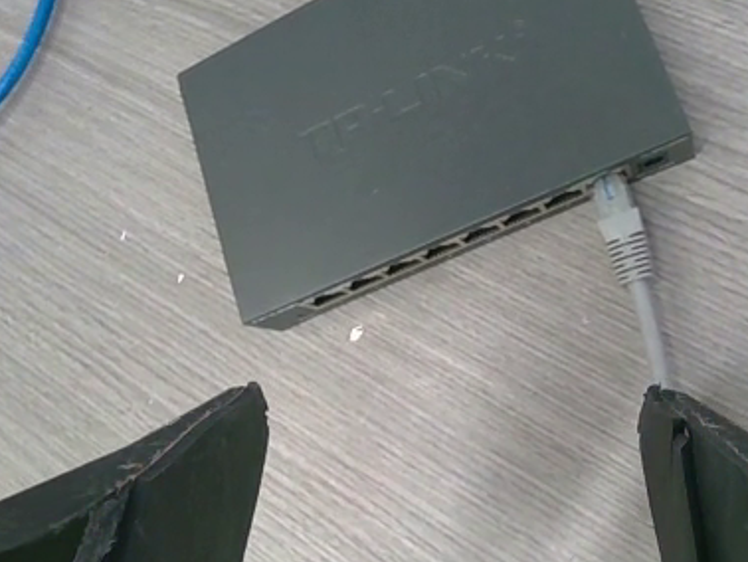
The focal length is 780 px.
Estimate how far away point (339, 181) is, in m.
0.257
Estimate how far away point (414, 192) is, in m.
0.249
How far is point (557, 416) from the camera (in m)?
0.252
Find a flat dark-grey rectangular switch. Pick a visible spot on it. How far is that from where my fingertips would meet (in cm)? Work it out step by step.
Where the fingertips would meet: at (453, 407), depth ≈ 14.9 cm
Flat dark-grey rectangular switch: at (426, 97), depth ≈ 25.1 cm
Forward = object depth - fingertip depth = 25.1 - 14.9 = 10.2 cm
Right of the fingertips ≈ -1.1 cm
Down from the fingertips ≈ -8.8 cm
Straight-line distance = sqrt(forward^2 + right^2 + down^2) = sqrt(10.2^2 + (-1.1)^2 + (-8.8)^2) = 13.5 cm
